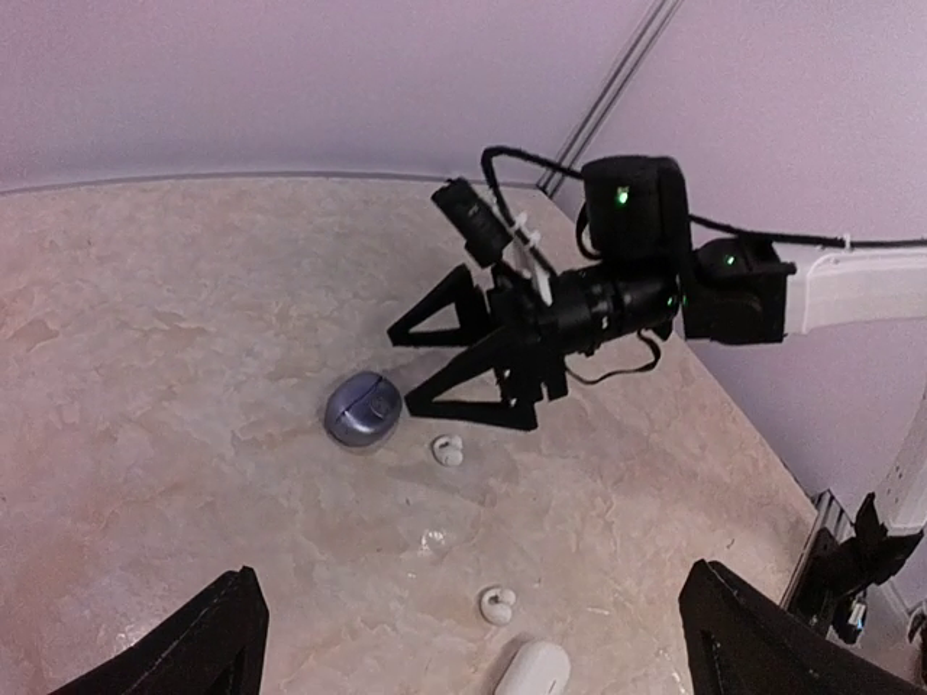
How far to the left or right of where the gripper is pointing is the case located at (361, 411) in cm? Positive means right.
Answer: -7.3
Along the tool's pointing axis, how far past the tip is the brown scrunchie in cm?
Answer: can't see any brown scrunchie
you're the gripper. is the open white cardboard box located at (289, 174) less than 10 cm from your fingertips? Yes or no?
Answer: open white cardboard box not visible
